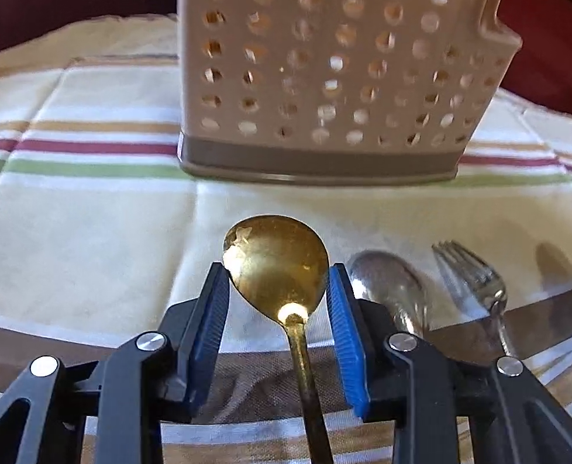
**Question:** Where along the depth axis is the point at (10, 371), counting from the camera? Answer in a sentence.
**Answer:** The range from the camera to the point at (10, 371) is 11.0 cm.

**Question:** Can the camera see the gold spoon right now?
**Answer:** yes

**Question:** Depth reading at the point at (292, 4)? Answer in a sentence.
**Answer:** Relative to the camera, the point at (292, 4) sits at a depth of 12.3 cm.

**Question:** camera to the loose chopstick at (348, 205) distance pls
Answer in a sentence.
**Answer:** I can't answer that: there isn't a loose chopstick in the photo.

